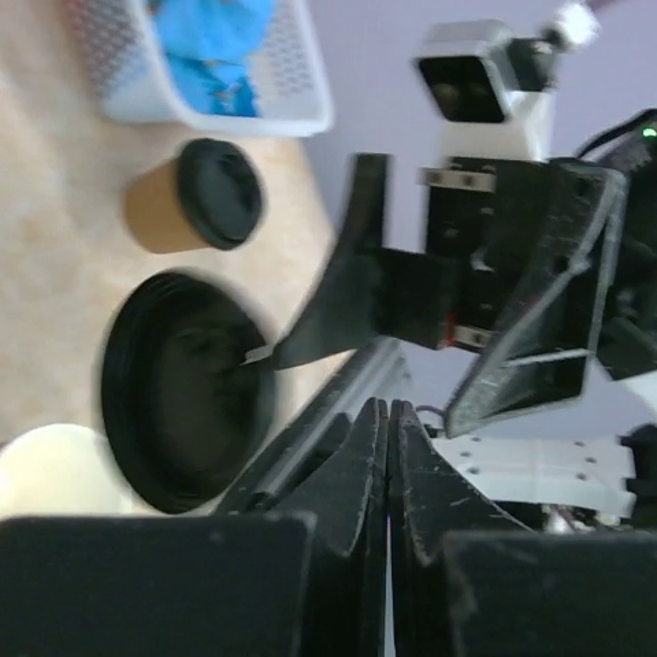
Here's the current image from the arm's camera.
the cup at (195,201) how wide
Looks like 11 cm.
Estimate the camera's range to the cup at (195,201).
The cup at (195,201) sits about 44 cm away.
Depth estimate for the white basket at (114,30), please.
The depth is 45 cm.
